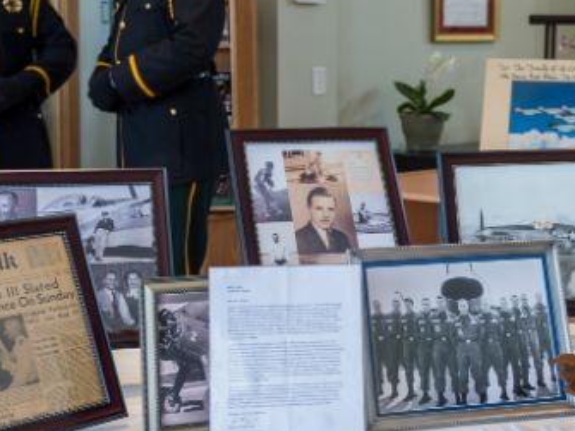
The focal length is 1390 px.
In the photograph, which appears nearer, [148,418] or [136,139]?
[148,418]

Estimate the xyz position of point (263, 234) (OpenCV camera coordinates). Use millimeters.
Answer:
(-39, 32, 2312)

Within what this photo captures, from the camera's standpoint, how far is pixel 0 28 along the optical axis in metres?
4.55

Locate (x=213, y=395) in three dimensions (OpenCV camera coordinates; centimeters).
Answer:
(-9, 22, 167)

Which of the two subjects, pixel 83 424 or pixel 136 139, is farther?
pixel 136 139

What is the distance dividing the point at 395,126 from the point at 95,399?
5307 millimetres

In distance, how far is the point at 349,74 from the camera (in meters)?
6.79

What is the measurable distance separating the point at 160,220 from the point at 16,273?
1.45ft

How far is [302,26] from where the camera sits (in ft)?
20.1

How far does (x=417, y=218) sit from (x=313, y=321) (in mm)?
2729

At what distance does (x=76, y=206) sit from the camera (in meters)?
2.19

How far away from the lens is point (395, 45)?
6.98 m

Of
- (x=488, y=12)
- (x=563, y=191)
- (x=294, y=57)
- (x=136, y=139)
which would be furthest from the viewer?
(x=488, y=12)

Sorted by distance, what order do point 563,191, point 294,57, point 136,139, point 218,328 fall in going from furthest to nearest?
point 294,57, point 136,139, point 563,191, point 218,328

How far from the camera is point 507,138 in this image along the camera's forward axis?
163 inches

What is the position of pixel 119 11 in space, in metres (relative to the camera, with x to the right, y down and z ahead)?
(-0.50, -0.60, 4.20)

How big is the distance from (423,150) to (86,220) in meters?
4.64

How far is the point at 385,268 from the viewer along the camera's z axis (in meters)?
1.86

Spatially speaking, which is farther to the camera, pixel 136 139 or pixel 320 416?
pixel 136 139

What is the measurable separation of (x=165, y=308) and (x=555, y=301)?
1.76 feet

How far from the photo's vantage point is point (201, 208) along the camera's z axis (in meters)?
4.29

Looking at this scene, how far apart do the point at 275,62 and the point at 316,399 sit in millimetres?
4474

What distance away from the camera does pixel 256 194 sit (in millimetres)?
2337
